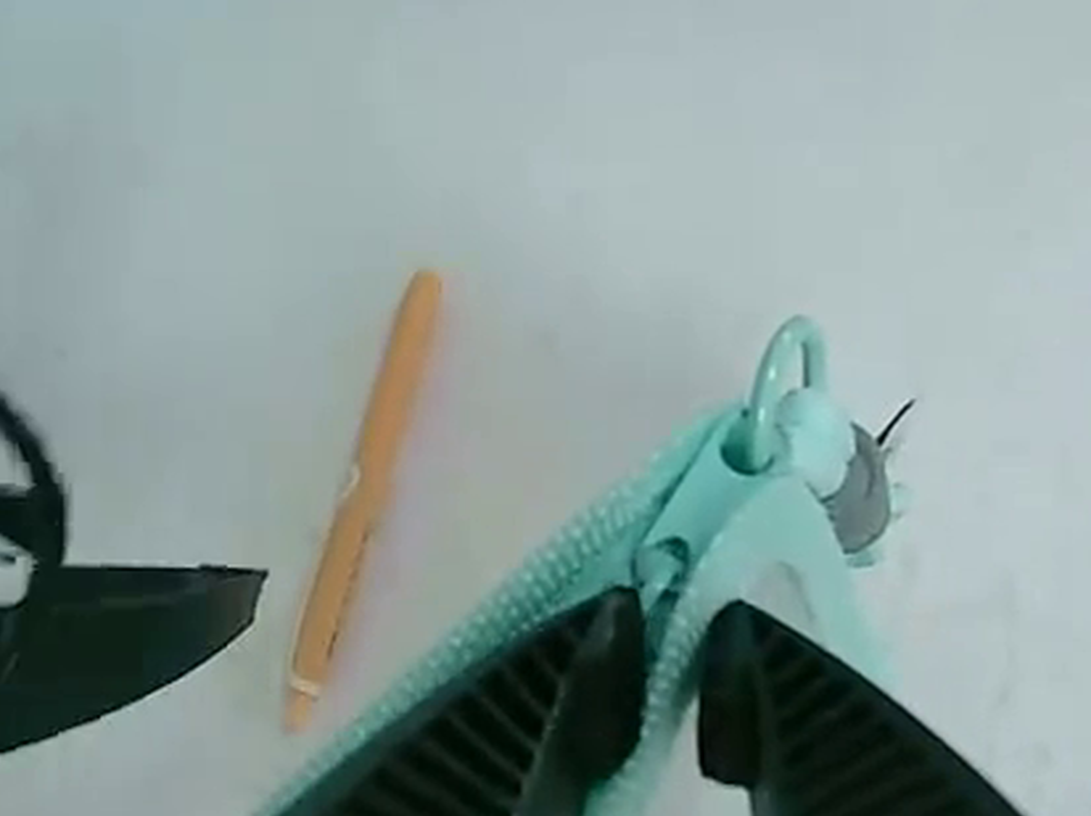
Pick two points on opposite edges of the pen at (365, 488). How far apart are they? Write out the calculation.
Actual size ≈ 13.4 cm
Edge pixels: (290, 727), (432, 276)
Size in pixels = sqrt((432 - 290)^2 + (727 - 276)^2) = 473 px
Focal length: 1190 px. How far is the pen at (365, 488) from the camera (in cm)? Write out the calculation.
Depth = focal length * actual size / size in pixels = 1190 * 13.4 / 473 = 33.7 cm
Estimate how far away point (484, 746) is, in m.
0.108
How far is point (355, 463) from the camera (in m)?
0.343
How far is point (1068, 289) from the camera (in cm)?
32.1
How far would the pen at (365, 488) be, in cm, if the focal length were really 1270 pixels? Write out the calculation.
Depth = focal length * actual size / size in pixels = 1270 * 13.4 / 473 = 36.0 cm
